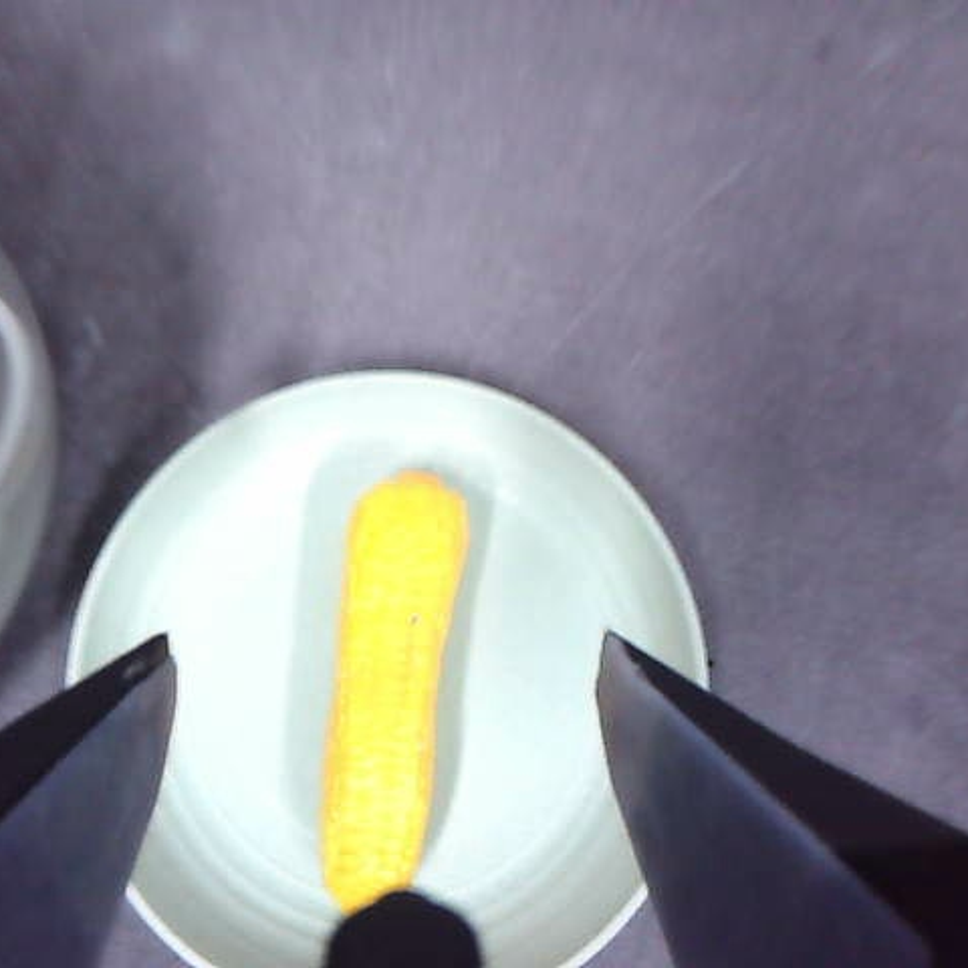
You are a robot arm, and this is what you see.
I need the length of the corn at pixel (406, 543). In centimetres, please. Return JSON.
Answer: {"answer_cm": 13.1}
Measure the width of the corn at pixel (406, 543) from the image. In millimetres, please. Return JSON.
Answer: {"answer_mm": 30}
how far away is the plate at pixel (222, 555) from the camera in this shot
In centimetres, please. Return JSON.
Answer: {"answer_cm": 31.5}
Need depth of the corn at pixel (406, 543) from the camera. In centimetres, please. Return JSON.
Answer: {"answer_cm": 28.0}
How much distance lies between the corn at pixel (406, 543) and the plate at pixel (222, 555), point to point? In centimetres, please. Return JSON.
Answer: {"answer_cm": 7.2}
